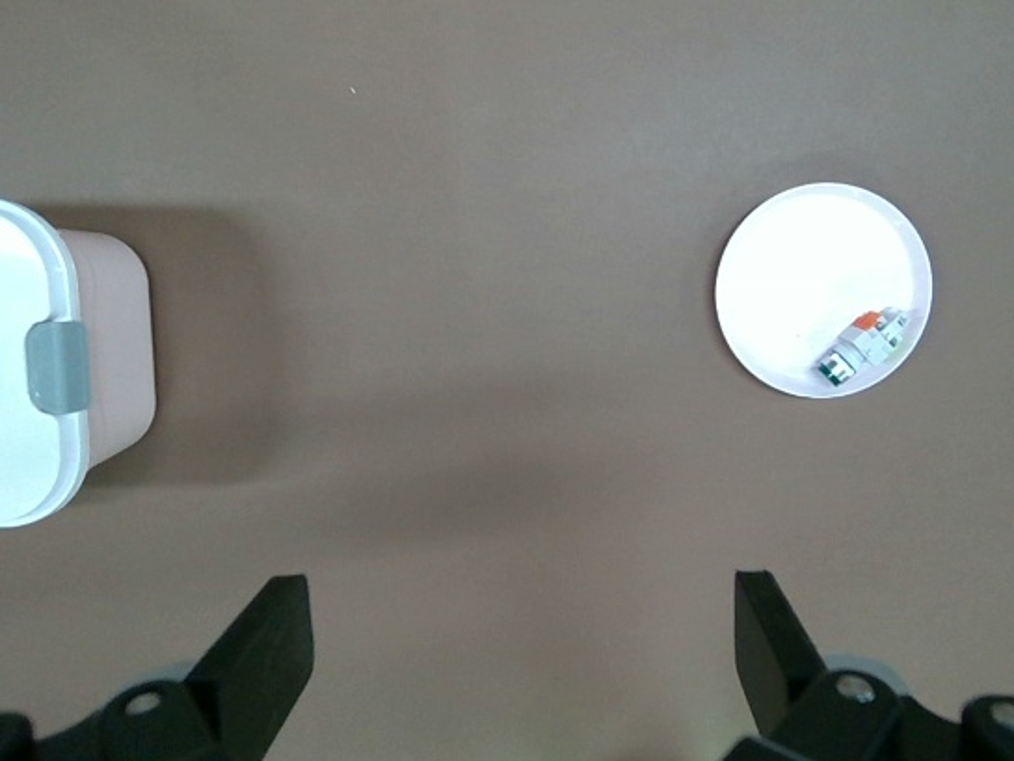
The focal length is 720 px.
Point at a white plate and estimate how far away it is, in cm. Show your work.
Location: (789, 276)
Endpoints: (715, 291), (933, 291)
Apparent size = 933 - 715 = 218 px
Real size ≈ 18.7 cm
Distance from the camera = focal length × real size / apparent size = 720 × 18.7 / 218 = 61.8 cm
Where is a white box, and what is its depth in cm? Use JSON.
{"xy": [8, 358], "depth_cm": 49.9}
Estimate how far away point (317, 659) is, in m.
0.684
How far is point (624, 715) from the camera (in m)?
0.682
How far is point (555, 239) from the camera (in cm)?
63.5
